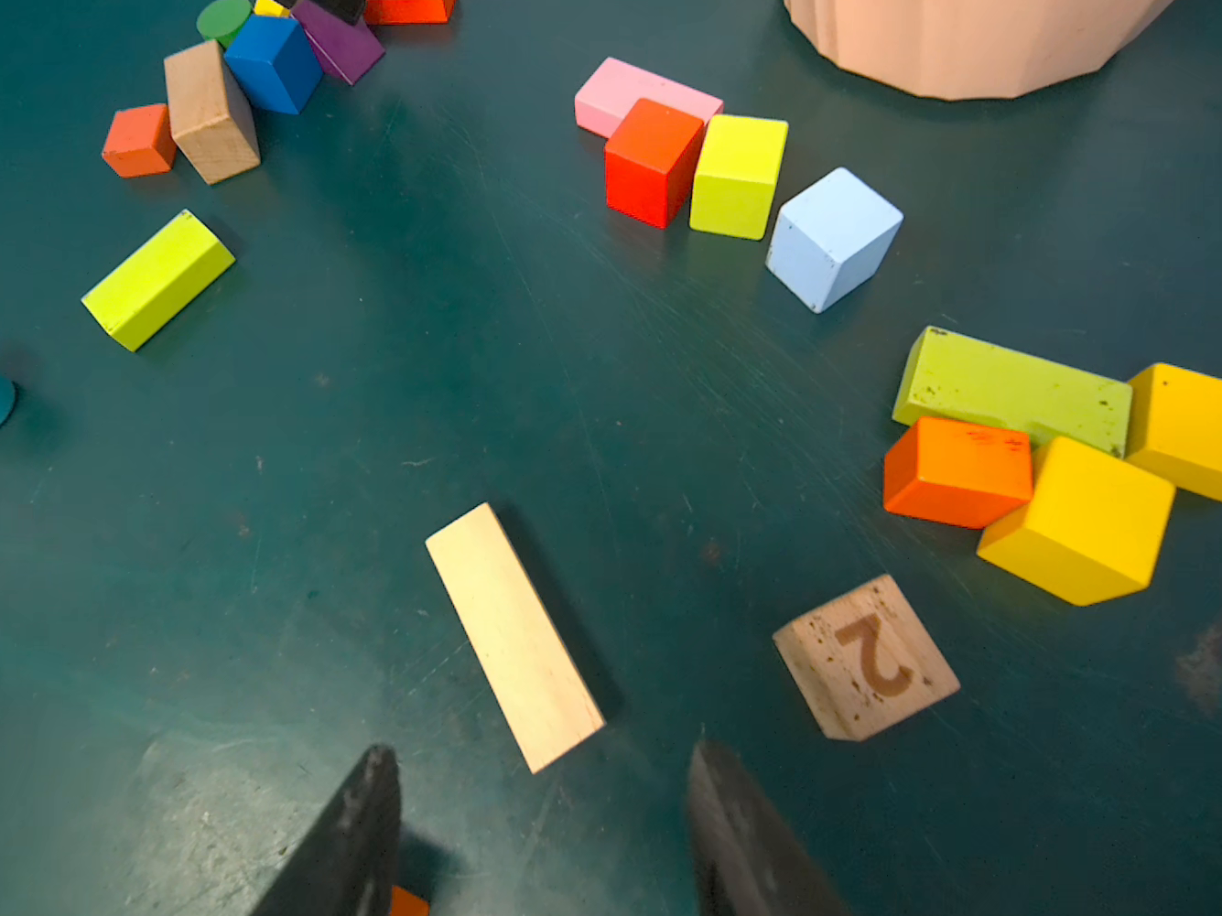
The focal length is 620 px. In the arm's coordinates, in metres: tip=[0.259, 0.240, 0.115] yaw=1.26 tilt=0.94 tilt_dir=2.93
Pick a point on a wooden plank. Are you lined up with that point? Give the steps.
Wooden plank: pixel (534, 679)
Spot straight below the gripper: (582, 778)
Gap right in the picture ≈ -0.012 m
Gap up in the picture ≈ 0.024 m
Picture right, in the arm's axes = (cos(yaw), sin(yaw)) = (cos(1.26), sin(1.26)) = (0.306, 0.952)
Picture up, in the arm's axes = (-sin(yaw), cos(yaw)) = (-0.952, 0.306)
Move = gap right × picture right + gap up × picture up = -0.012 × (0.306, 0.952) + 0.024 × (-0.952, 0.306) = (-0.027, -0.004) m
Target = tip + move = (0.259, 0.240) + (-0.027, -0.004) = (0.232, 0.236) m
Length of the move = √((-0.027)² + (-0.004)²) = 0.027 m
Lined up (within 0.02 m)? 0.027 ≥ 0.02, so no
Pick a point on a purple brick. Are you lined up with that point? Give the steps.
Purple brick: pixel (344, 46)
Spot straight below the gripper: (582, 778)
Gap right in the picture ≈ -0.114 m
Gap up in the picture ≈ 0.318 m
Picture right, in the arm's axes = (cos(yaw), sin(yaw)) = (cos(1.26), sin(1.26)) = (0.306, 0.952)
Picture up, in the arm's axes = (-sin(yaw), cos(yaw)) = (-0.952, 0.306)
Move = gap right × picture right + gap up × picture up = -0.114 × (0.306, 0.952) + 0.318 × (-0.952, 0.306) = (-0.338, -0.011) m
Target = tip + move = (0.259, 0.240) + (-0.338, -0.011) = (-0.079, 0.229) m
Length of the move = √((-0.338)² + (-0.011)²) = 0.338 m
Lined up (within 0.02 m)? 0.338 ≥ 0.02, so no
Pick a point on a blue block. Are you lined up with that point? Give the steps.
Blue block: pixel (838, 225)
Spot straight below the gripper: (582, 778)
Gap right in the picture ≈ 0.099 m
Gap up in the picture ≈ 0.164 m
Picture right, in the arm's axes = (cos(yaw), sin(yaw)) = (cos(1.26), sin(1.26)) = (0.306, 0.952)
Picture up, in the arm's axes = (-sin(yaw), cos(yaw)) = (-0.952, 0.306)
Move = gap right × picture right + gap up × picture up = 0.099 × (0.306, 0.952) + 0.164 × (-0.952, 0.306) = (-0.126, 0.144) m
Target = tip + move = (0.259, 0.240) + (-0.126, 0.144) = (0.133, 0.384) m
Length of the move = √((-0.126)² + 0.144²) = 0.191 m
Lined up (within 0.02 m)? 0.191 ≥ 0.02, so no
